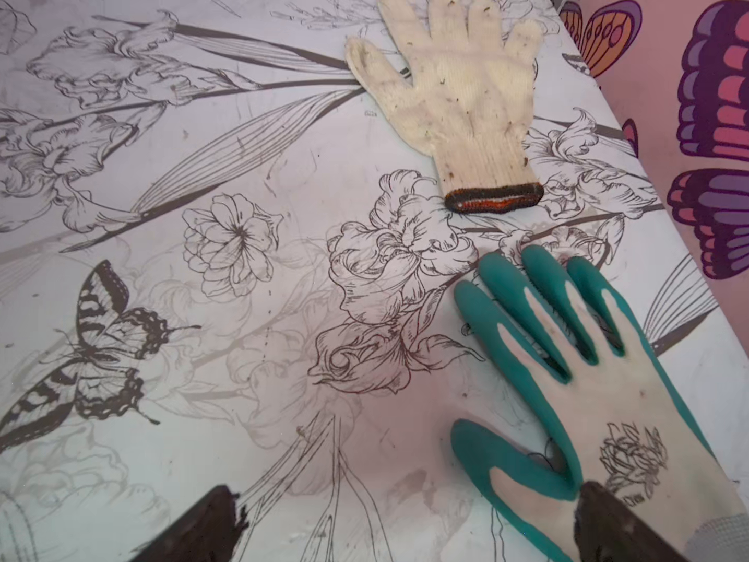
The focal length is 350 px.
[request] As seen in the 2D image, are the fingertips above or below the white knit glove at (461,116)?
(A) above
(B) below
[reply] B
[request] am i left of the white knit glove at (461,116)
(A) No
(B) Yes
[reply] B
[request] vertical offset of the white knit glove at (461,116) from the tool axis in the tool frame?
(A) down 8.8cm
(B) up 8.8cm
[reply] B
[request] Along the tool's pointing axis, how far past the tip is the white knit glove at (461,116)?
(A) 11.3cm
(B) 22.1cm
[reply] B
